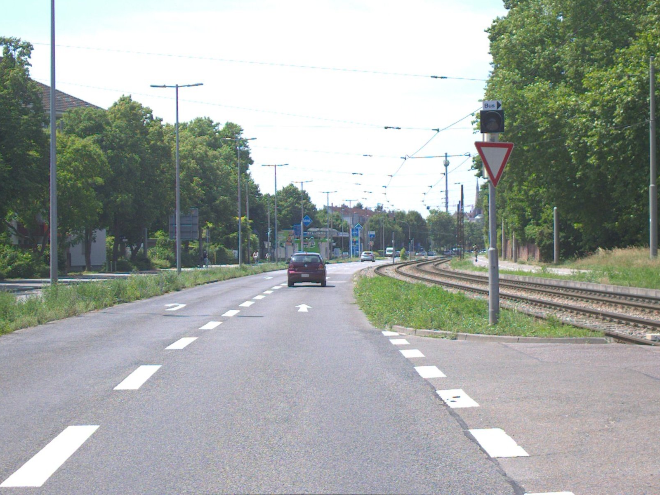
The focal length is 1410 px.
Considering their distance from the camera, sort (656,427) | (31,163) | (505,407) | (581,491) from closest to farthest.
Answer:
(581,491) → (656,427) → (505,407) → (31,163)

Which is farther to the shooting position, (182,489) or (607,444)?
(607,444)

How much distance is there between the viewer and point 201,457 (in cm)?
1023

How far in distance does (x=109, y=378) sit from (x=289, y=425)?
5.52 m

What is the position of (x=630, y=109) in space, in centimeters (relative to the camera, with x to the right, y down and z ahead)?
(1656, -755, 7826)

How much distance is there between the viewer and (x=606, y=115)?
261 ft

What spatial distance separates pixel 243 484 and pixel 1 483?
156 cm

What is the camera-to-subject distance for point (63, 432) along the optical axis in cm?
1175

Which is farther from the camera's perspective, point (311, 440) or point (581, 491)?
point (311, 440)

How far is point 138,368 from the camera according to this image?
18423 mm

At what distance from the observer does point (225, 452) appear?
10.5 meters

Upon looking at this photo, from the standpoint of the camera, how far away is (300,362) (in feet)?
62.7

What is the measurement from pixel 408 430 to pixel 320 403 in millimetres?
2196

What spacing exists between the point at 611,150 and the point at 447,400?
66.9 m

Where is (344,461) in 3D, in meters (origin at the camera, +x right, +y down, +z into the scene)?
(0.10, 1.50, 9.98)

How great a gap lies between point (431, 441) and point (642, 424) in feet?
5.77

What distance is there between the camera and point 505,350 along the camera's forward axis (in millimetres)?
20940

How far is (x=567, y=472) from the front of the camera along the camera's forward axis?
9.27 m

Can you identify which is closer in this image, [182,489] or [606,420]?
[182,489]

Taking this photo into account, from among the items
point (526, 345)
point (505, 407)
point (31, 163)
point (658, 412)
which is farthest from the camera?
point (31, 163)

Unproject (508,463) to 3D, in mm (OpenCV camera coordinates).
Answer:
(1227, 1473, 9735)

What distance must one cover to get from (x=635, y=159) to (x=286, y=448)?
69.9 metres

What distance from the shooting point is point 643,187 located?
77970 mm
